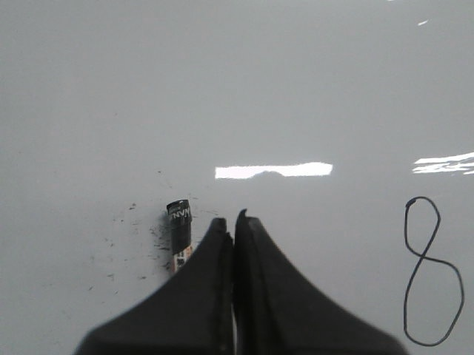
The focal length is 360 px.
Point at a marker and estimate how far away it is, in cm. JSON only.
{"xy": [180, 216], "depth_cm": 32.5}
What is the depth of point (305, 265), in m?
0.366
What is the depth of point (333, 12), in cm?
38.8
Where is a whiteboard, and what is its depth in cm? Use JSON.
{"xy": [130, 99], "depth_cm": 35.5}
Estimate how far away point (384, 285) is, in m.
0.375
